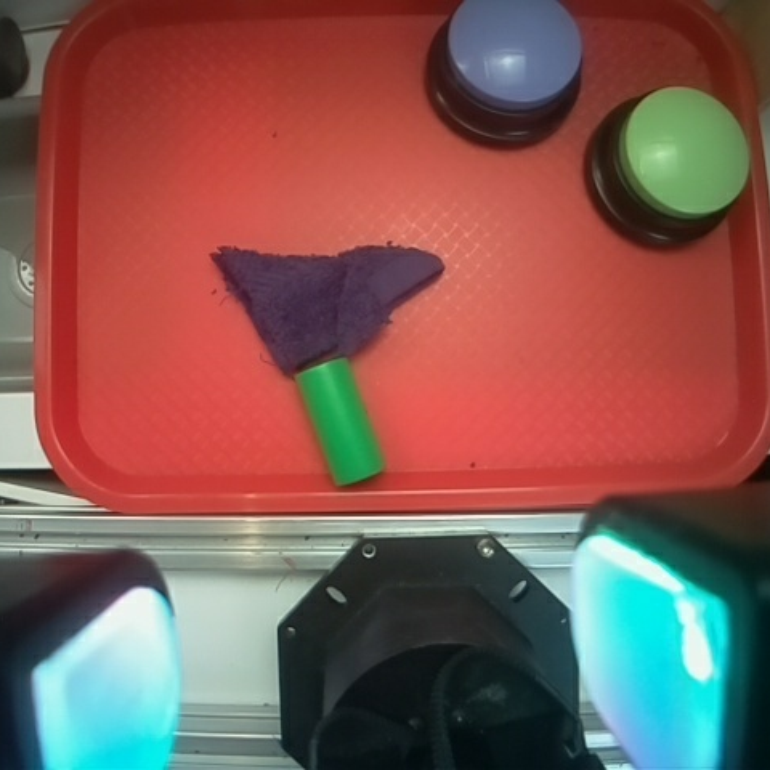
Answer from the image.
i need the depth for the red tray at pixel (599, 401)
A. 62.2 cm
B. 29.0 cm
B. 29.0 cm
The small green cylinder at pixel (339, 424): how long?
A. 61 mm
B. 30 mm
A. 61 mm
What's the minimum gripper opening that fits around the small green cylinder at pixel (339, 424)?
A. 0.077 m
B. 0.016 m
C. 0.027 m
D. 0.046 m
C. 0.027 m
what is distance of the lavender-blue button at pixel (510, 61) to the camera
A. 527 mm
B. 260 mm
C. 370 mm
B. 260 mm
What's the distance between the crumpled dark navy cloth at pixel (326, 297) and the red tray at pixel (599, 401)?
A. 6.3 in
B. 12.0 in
A. 6.3 in
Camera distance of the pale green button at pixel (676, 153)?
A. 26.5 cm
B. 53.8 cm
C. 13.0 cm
A. 26.5 cm
